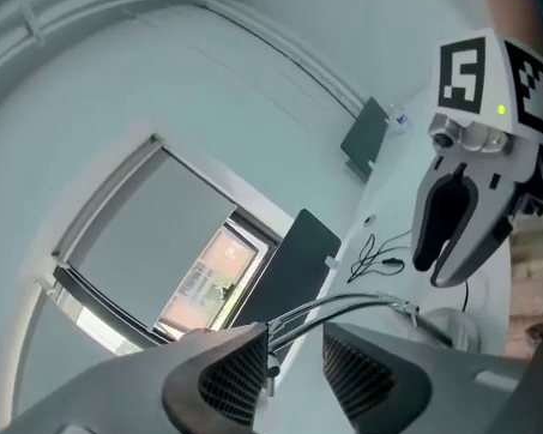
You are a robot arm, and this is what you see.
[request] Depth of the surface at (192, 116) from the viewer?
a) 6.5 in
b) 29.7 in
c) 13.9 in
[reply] b)
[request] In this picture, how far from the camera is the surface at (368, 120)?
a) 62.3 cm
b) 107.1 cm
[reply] b)
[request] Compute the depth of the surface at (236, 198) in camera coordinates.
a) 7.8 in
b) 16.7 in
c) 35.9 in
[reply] c)
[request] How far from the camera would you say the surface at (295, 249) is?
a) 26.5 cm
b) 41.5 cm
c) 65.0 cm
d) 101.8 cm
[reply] c)
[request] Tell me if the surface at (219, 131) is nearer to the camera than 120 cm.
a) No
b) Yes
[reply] b)
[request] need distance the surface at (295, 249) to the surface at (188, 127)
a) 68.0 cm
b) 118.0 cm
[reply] a)
